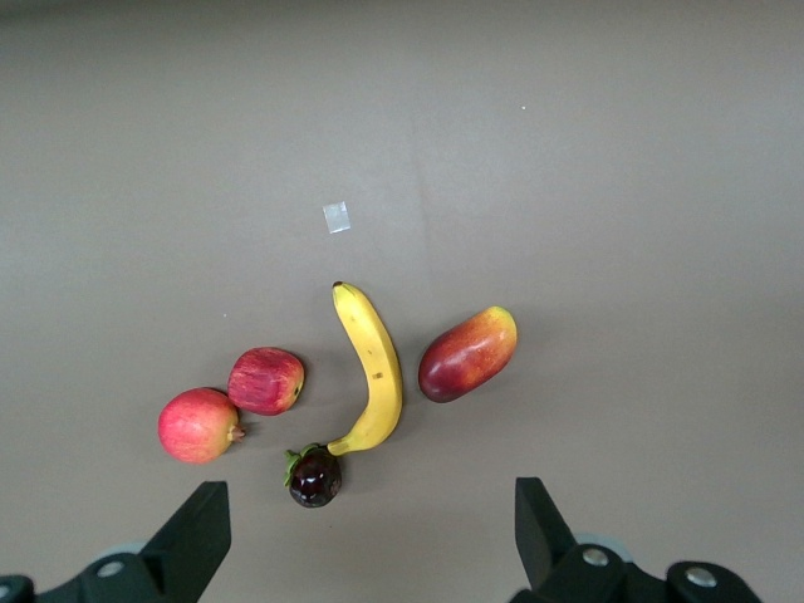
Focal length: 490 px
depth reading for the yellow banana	512 mm
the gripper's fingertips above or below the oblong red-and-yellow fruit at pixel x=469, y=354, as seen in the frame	Below
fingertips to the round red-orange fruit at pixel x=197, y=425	389 mm
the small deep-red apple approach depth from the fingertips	323 mm
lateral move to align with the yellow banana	Left by 24 mm
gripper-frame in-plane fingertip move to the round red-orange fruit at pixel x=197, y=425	Left by 202 mm and down by 86 mm
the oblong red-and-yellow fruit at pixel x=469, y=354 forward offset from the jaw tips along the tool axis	326 mm
